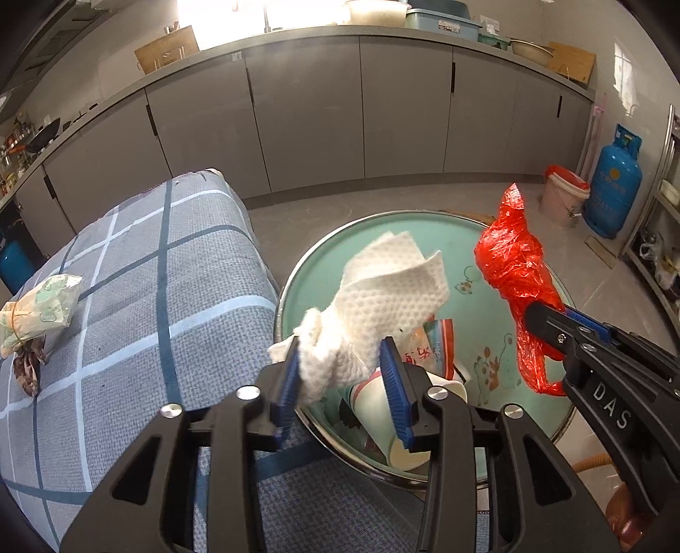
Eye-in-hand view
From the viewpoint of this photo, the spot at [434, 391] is 7.5 centimeters away.
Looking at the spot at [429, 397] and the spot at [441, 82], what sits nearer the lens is the spot at [429, 397].
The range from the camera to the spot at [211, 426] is 6.3 centimeters.
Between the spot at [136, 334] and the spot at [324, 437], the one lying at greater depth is the spot at [136, 334].
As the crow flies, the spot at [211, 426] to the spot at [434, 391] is 7.1 centimeters.
